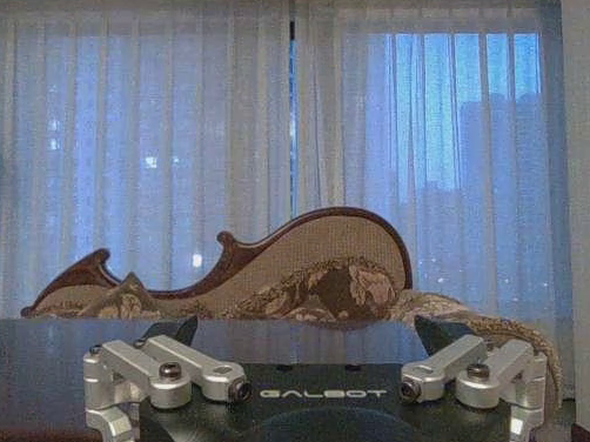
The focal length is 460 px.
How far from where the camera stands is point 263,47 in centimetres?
270.8

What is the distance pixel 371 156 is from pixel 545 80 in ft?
3.666

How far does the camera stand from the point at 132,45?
8.849 ft

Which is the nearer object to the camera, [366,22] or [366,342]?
[366,342]

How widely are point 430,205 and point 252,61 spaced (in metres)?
1.349

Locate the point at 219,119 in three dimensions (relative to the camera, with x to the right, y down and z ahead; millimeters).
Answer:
(-447, -601, 2698)

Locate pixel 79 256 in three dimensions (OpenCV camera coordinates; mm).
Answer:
(-1268, 210, 2667)

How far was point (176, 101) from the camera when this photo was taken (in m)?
2.696

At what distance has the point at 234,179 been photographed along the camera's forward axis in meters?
2.693

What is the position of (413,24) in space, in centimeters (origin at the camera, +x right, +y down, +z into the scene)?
(70.6, -118.0, 274.4)

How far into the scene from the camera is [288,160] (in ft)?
8.860

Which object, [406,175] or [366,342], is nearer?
[366,342]

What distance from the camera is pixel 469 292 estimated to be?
8.715 feet

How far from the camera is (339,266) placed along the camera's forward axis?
5.839 ft

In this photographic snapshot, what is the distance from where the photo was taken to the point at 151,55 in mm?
2698

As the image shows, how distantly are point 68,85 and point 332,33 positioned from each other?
160.2 cm

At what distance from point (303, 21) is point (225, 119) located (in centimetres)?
75.6

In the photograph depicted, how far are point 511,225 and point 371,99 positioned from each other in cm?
109.1

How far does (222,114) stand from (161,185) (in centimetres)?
55.0

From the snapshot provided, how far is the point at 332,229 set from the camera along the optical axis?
200.9cm

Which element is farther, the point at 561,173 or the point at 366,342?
the point at 561,173
